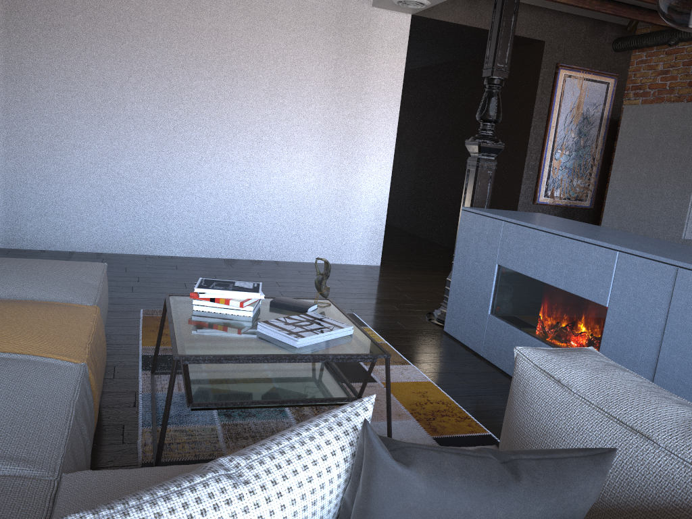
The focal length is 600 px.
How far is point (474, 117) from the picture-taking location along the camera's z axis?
7.37 metres

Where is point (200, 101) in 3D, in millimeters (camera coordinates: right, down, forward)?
(-1263, -1408, 5197)

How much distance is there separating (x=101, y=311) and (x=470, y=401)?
1779 mm

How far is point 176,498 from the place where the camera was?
2.30 feet

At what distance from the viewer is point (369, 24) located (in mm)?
5516

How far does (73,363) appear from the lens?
187 centimetres

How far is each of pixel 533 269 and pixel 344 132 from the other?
9.92 feet

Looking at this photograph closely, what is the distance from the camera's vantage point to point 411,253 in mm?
7035

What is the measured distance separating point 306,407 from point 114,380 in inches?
34.1

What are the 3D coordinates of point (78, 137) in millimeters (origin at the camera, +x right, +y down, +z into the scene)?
(-2213, -1042, 4961)

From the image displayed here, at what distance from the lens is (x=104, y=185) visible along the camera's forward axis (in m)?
5.10

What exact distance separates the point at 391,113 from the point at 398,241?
244 cm

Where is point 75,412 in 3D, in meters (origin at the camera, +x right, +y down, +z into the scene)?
(-0.73, 0.40, 1.61)

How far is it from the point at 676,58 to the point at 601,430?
589 cm

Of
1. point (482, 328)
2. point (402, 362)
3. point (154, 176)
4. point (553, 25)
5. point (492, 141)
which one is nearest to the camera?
point (402, 362)

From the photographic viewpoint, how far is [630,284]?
2.50m

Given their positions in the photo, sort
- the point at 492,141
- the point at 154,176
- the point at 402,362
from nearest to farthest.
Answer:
the point at 402,362 → the point at 492,141 → the point at 154,176

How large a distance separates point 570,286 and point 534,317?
0.33 meters

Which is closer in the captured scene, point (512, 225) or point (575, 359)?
point (575, 359)

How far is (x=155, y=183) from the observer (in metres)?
5.23

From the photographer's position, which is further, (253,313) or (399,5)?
(399,5)

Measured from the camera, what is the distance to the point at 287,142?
551 cm

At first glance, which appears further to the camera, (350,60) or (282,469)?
(350,60)
